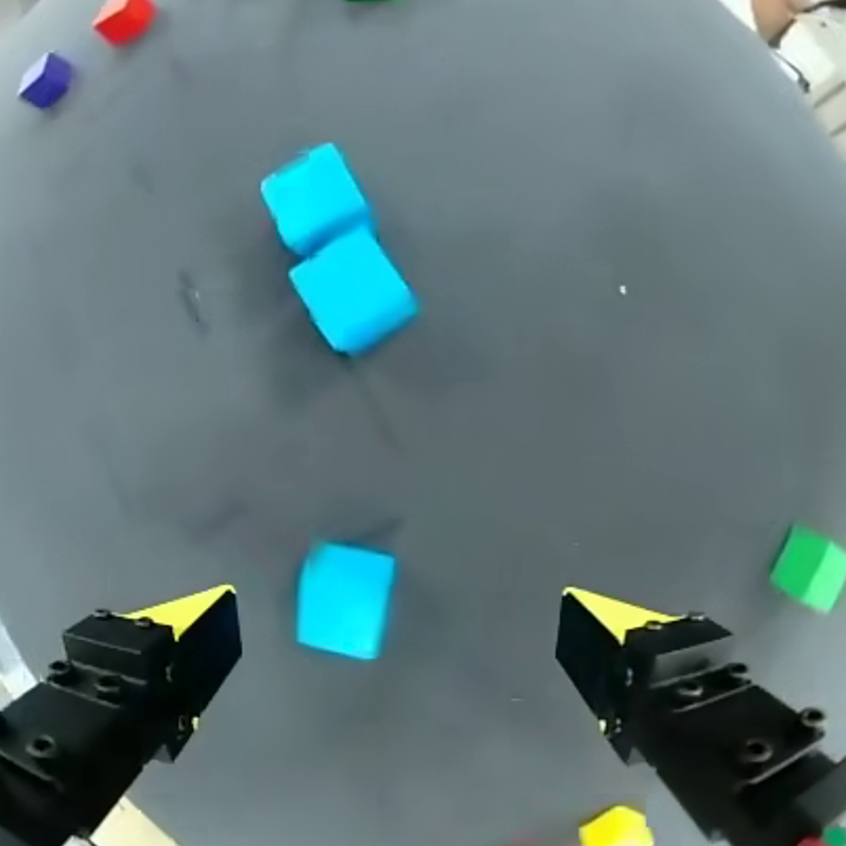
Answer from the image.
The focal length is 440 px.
**Question:** Estimate the distance between the camera and the side-by-side blue cubes.
(A) 195 mm
(B) 275 mm
(C) 138 mm
**Answer:** (C) 138 mm

**Question:** Give me the depth of the lone small blue cube.
(A) 149 mm
(B) 104 mm
**Answer:** (A) 149 mm

**Question:** From the camera, how far is the dark table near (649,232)?
(A) 148 mm
(B) 86 mm
**Answer:** (A) 148 mm

**Question:** open gripper how much for the lone small blue cube?
(A) 7 mm
(B) 20 mm
(C) 12 mm
(D) 33 mm
**Answer:** (D) 33 mm

